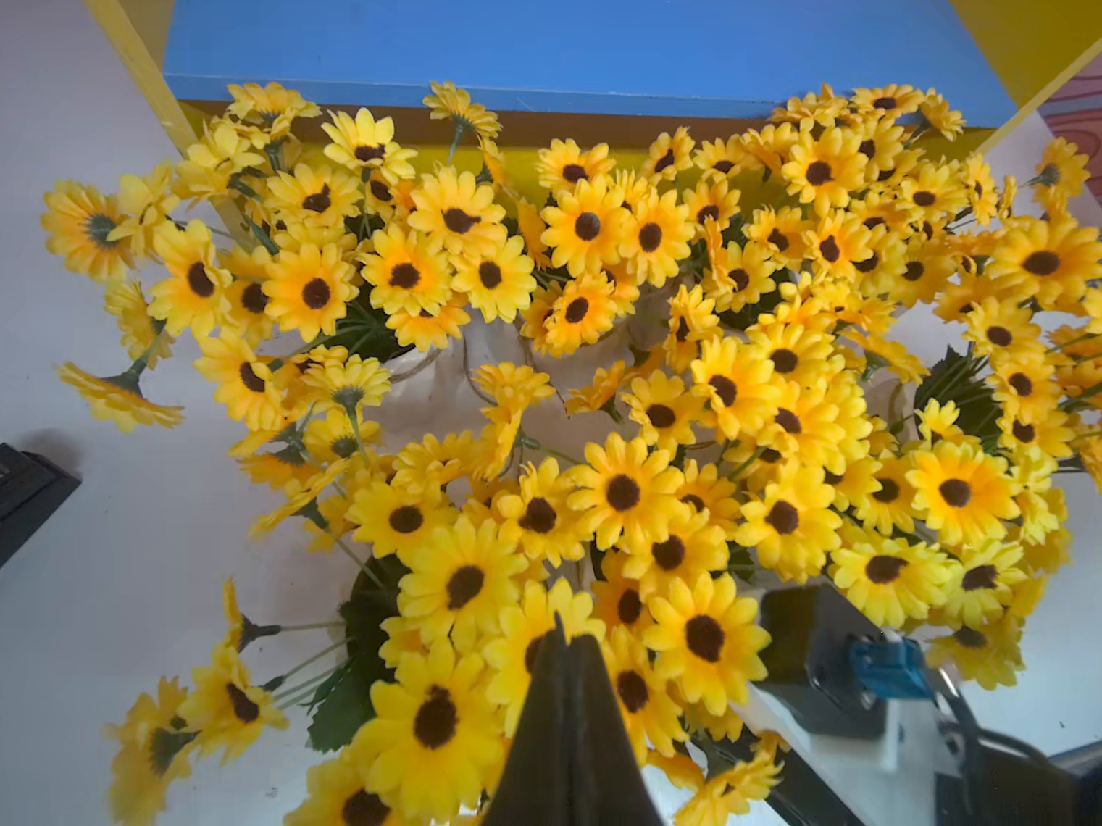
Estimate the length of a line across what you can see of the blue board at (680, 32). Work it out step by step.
Real size: about 48.2 cm
Opposite edges: (174, 16), (973, 42)
Size in the image = sqrt((973 - 174)^2 + (42 - 16)^2) = 799 px
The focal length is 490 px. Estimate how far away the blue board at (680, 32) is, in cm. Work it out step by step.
Depth = focal length * real size / size in the image = 490 * 48.2 / 799 = 29.6 cm
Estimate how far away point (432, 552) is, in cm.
15.4
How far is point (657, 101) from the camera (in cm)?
26.2
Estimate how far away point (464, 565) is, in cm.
15.5
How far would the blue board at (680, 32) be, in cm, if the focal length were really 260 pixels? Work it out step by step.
Depth = focal length * real size / size in the image = 260 * 48.2 / 799 = 15.7 cm
